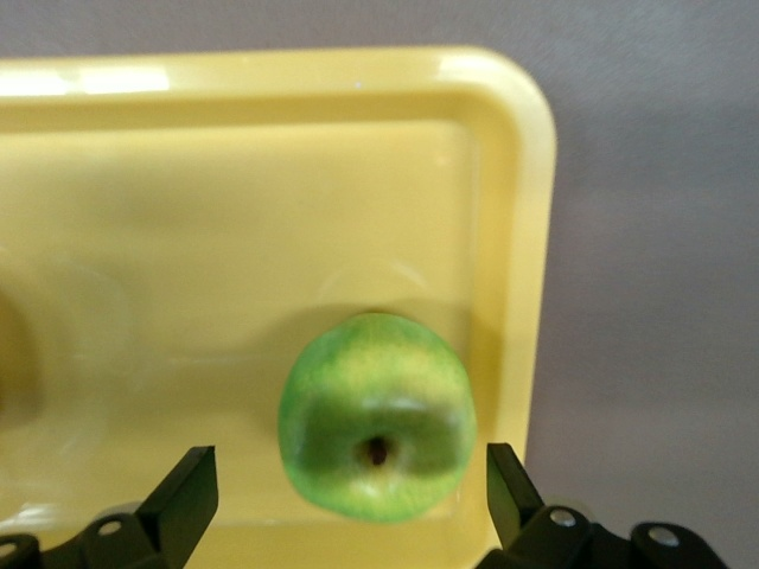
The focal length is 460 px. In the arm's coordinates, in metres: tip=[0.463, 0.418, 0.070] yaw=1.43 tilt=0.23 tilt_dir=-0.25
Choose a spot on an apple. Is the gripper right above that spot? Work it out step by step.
Apple: pixel (377, 423)
Where the gripper would land: (352, 453)
Error right in the picture ≈ 0.009 m
Error up in the picture ≈ 0.013 m
Picture right, in the arm's axes = (cos(yaw), sin(yaw)) = (cos(1.43), sin(1.43)) = (0.140, 0.990)
Picture up, in the arm's axes = (-sin(yaw), cos(yaw)) = (-0.990, 0.140)
Move = error right × picture right + error up × picture up = 0.009 × (0.140, 0.990) + 0.013 × (-0.990, 0.140) = (-0.012, 0.011) m
Target = tip + move = (0.463, 0.418) + (-0.012, 0.011) = (0.451, 0.429) m
Distance to move = √((-0.012)² + 0.011²) = 0.016 m
Lined up (within 0.02 m)? 0.016 < 0.02, so yes
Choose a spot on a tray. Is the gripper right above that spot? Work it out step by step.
Tray: pixel (206, 208)
Where the gripper would land: (352, 453)
Error right in the picture ≈ -0.065 m
Error up in the picture ≈ 0.077 m
Picture right, in the arm's axes = (cos(yaw), sin(yaw)) = (cos(1.43), sin(1.43)) = (0.140, 0.990)
Picture up, in the arm's axes = (-sin(yaw), cos(yaw)) = (-0.990, 0.140)
Move = error right × picture right + error up × picture up = -0.065 × (0.140, 0.990) + 0.077 × (-0.990, 0.140) = (-0.085, -0.054) m
Target = tip + move = (0.463, 0.418) + (-0.085, -0.054) = (0.378, 0.364) m
Distance to move = √((-0.085)² + (-0.054)²) = 0.101 m
Lined up (within 0.02 m)? 0.101 ≥ 0.02, so no
